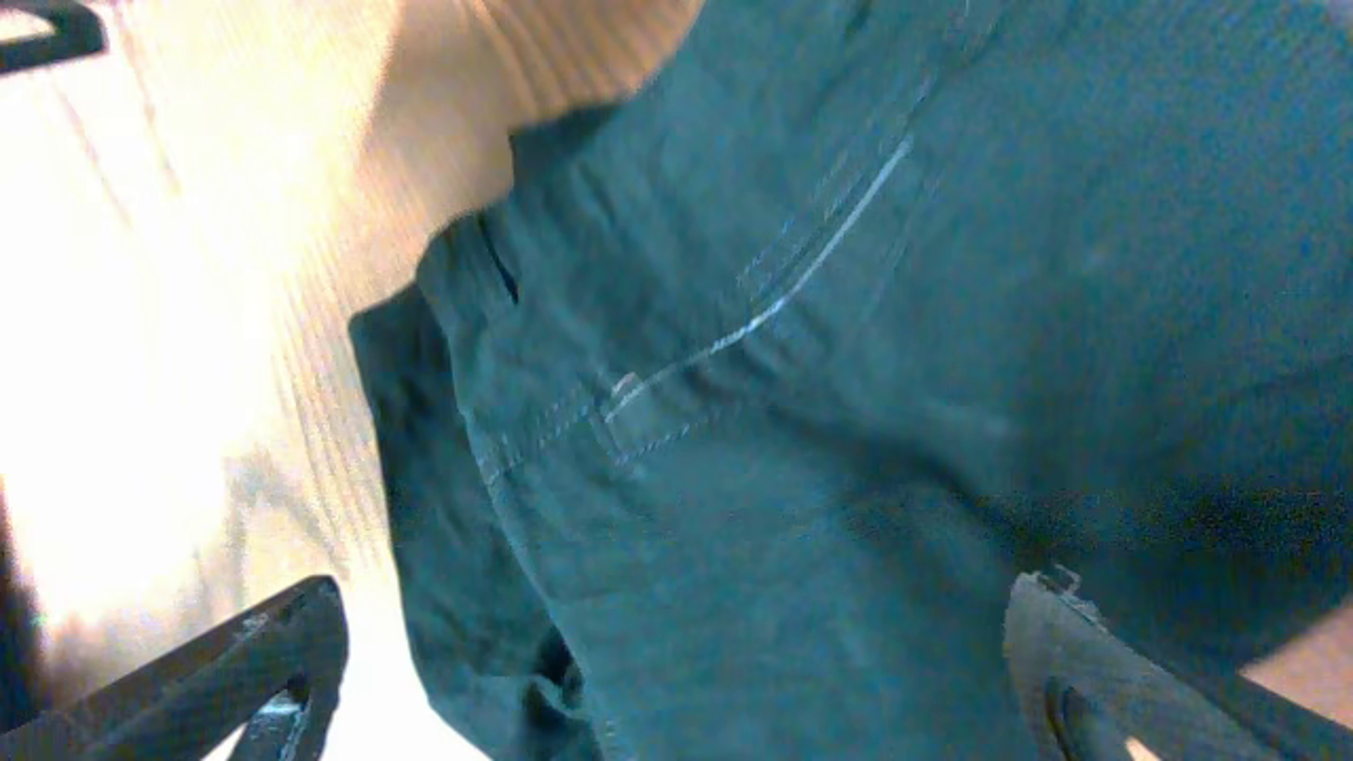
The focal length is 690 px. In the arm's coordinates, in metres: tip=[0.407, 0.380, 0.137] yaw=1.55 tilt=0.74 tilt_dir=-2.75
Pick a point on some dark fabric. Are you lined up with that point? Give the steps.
Dark fabric: at (884, 339)
Where the gripper would land if lowered straight down: (798, 590)
Offset right in the picture: about 0.025 m
Offset up in the picture: about 0.073 m
Picture right, in the arm's axes = (cos(yaw), sin(yaw)) = (cos(1.55), sin(1.55)) = (0.021, 1.000)
Picture up, in the arm's axes = (-sin(yaw), cos(yaw)) = (-1.000, 0.021)
Move = offset right * picture right + offset up * picture up = 0.025 * (0.021, 1.000) + 0.073 * (-1.000, 0.021) = (-0.072, 0.027) m
Goal = tip + move = (0.407, 0.380) + (-0.072, 0.027) = (0.335, 0.407) m
Distance to move = sqrt((-0.072)^2 + 0.027^2) = 0.077 m
Lined up (within 0.02 m)? 0.077 >= 0.02, so no
